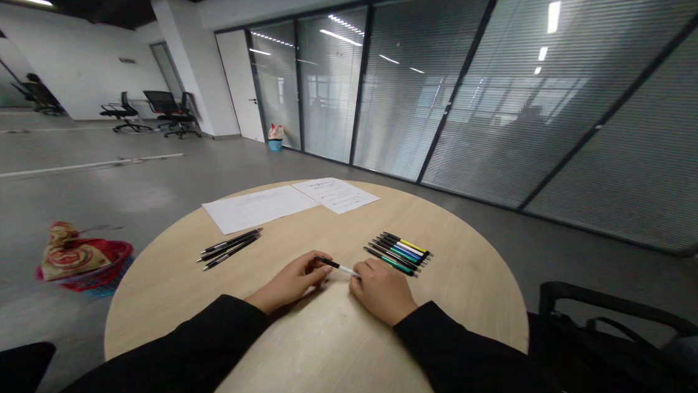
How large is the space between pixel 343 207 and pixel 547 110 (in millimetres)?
8259

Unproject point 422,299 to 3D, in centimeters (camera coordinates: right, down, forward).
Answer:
(13.9, 26.2, 37.4)

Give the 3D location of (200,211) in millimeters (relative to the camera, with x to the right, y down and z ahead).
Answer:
(-438, 60, 581)

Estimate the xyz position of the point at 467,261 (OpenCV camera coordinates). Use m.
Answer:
(0.293, 0.212, 0.486)

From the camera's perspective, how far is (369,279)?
0.326m

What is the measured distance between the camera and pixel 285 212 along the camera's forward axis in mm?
608

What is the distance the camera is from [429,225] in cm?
60.8

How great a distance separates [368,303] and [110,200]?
2868mm

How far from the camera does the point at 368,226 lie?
577mm

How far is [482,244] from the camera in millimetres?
546

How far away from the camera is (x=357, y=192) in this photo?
0.789m

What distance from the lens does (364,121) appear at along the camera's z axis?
281.7cm

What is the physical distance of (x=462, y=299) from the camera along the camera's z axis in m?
0.380

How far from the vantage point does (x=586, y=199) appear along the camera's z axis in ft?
6.530
